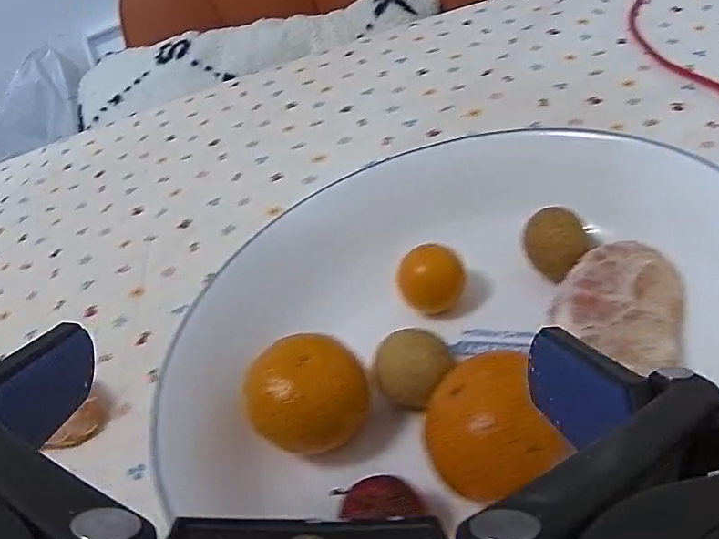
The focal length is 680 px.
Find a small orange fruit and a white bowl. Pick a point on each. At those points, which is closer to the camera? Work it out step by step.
Small orange fruit: pixel (305, 394), depth ≈ 19.3 cm
White bowl: pixel (321, 267), depth ≈ 25.9 cm
Comparison: 19.3 < 25.9
Closer: small orange fruit
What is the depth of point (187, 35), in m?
0.803
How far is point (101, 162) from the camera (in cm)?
47.3
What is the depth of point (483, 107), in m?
0.357
